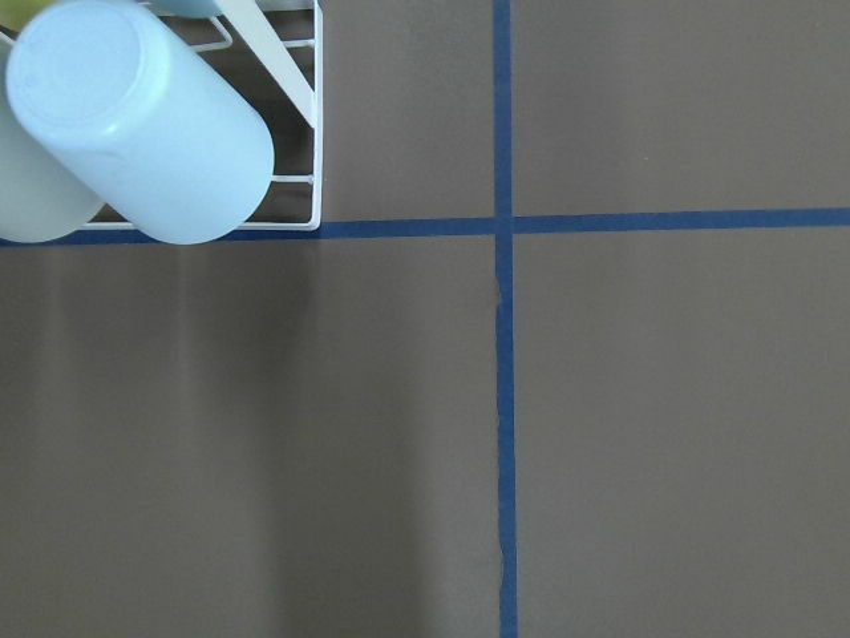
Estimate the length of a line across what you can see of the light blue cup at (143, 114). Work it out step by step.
Physical span ≈ 6.1 cm
Opposite edges: (82, 181), (197, 56)
Span in pixels = √((197 - 82)² + (181 - 56)²) = 170 px
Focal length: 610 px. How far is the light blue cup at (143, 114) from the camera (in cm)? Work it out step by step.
Distance from the camera = focal length × physical span / span in pixels = 610 × 6.1 / 170 = 21.9 cm
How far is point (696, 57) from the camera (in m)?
0.342
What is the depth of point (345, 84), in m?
0.355
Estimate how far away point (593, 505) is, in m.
0.341
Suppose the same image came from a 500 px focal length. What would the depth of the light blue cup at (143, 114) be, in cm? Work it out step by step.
Distance from the camera = focal length × physical span / span in pixels = 500 × 6.1 / 170 = 17.9 cm
